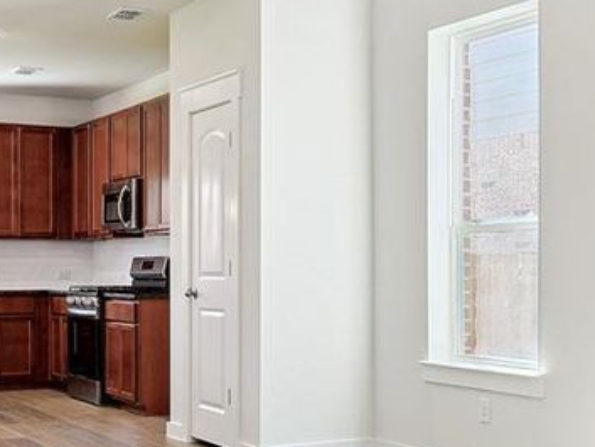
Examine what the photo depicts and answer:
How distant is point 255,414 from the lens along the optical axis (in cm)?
591

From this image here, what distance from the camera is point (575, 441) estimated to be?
474cm

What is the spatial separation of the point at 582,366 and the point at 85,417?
4168mm

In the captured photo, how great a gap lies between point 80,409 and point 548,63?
15.8ft

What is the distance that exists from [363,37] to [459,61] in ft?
2.42

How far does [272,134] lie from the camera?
5976 mm

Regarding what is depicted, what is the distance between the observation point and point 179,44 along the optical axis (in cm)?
682

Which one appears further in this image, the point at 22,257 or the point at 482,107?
the point at 22,257

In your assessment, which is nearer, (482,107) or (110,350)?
(482,107)

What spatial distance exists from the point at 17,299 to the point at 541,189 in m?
5.91

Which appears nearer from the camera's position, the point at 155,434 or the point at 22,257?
the point at 155,434

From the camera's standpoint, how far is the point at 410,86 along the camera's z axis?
5.89 metres

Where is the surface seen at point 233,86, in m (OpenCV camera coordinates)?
(-0.35, -0.74, 6.21)

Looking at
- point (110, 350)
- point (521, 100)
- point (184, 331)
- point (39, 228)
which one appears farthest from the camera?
point (39, 228)

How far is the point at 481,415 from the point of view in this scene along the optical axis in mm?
5295

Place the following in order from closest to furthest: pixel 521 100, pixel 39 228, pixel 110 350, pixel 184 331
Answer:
pixel 521 100 < pixel 184 331 < pixel 110 350 < pixel 39 228

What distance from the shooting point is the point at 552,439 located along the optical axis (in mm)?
4862

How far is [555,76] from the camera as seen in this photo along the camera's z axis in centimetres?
491

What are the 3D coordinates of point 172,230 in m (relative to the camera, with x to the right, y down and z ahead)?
(-0.75, 0.04, 6.84)

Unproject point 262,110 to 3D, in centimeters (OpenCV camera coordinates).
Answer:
(-18, -59, 596)

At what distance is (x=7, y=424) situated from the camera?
748 centimetres

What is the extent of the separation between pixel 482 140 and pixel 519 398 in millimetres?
1286

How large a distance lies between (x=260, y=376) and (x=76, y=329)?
11.7ft
